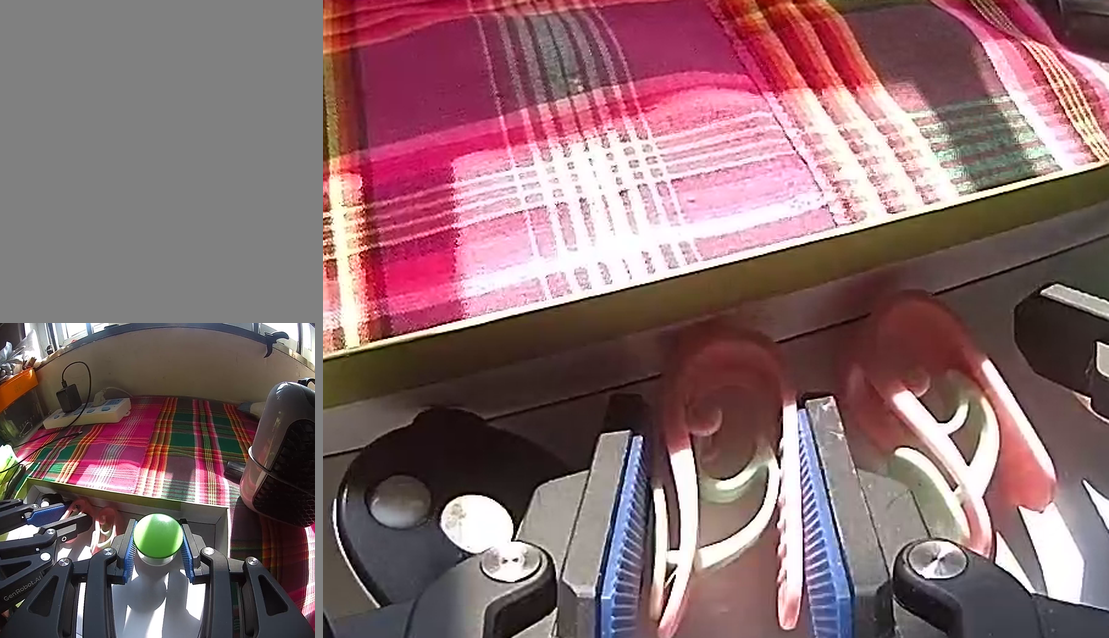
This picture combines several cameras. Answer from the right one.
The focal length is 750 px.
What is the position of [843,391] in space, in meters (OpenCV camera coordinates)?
(0.023, 0.014, 0.137)

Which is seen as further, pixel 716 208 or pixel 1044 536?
pixel 716 208

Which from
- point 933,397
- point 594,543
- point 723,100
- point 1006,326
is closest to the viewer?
point 594,543

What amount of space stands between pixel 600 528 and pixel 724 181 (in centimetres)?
9.5

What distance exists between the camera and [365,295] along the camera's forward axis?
0.14m

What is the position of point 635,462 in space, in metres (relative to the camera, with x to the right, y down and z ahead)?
(-0.011, 0.020, 0.104)

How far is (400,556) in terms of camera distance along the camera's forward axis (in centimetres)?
9.7

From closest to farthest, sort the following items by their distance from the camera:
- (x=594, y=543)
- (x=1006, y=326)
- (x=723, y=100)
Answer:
1. (x=594, y=543)
2. (x=1006, y=326)
3. (x=723, y=100)

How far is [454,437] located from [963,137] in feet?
0.46

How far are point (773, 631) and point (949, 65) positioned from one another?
15.3 cm

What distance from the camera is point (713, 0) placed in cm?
19.6

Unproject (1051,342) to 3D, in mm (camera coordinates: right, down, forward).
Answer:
(62, 6, 131)

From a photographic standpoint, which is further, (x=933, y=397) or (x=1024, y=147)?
(x=1024, y=147)

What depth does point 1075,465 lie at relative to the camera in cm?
14.0

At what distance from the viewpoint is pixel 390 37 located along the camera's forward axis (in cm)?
17.2

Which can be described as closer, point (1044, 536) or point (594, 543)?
point (594, 543)

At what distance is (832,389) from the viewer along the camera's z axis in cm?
13.9

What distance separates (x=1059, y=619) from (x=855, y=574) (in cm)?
2.5

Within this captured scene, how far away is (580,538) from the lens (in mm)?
88

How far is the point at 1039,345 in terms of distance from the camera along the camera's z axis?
13.3 cm

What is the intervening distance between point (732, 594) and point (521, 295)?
70mm

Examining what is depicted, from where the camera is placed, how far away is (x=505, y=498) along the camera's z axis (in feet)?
0.36

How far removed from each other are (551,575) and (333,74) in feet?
0.48
